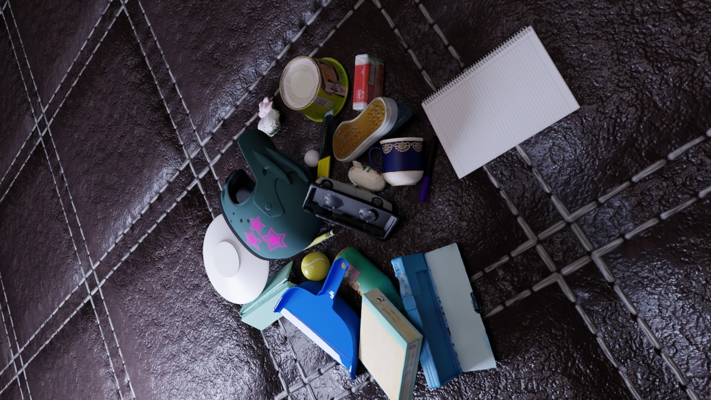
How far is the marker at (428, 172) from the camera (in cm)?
101.7
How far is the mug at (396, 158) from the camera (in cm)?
101.6
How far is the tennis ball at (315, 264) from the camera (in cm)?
115.1
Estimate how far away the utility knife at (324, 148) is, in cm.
114.7
